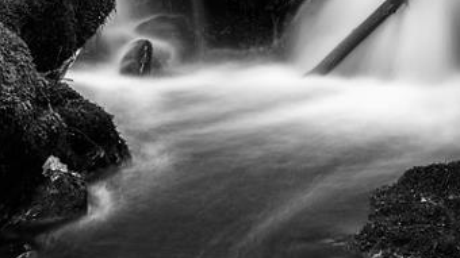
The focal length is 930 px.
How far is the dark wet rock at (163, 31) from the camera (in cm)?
384.6
